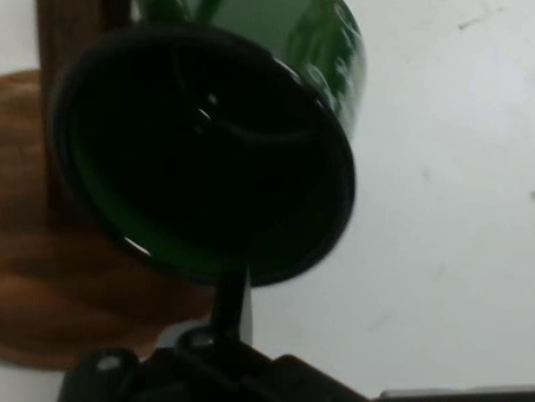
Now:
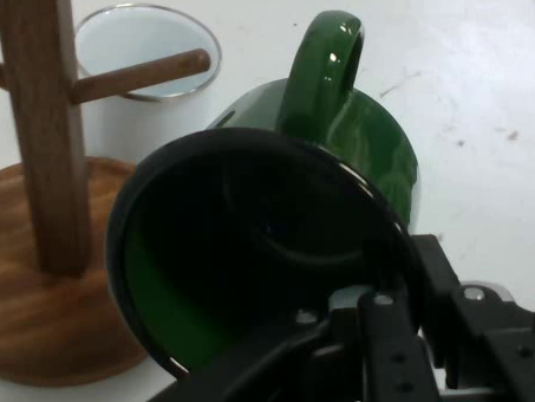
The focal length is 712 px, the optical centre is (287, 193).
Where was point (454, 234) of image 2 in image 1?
out of view
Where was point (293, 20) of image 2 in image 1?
out of view
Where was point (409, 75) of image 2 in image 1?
[490, 10]
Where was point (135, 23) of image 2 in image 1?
out of view
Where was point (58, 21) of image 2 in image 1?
out of view
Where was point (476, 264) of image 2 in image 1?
out of view
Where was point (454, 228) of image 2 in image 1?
out of view
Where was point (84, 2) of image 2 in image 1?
out of view
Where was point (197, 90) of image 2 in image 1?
out of view
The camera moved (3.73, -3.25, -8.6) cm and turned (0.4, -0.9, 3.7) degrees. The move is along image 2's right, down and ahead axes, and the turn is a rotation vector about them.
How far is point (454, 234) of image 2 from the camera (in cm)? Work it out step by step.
Same point in image 1: out of view, so can't triangulate
Estimated depth ~ 45.8 cm
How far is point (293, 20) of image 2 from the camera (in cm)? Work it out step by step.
Same point in image 1: out of view, so can't triangulate
Estimated depth ~ 56.7 cm
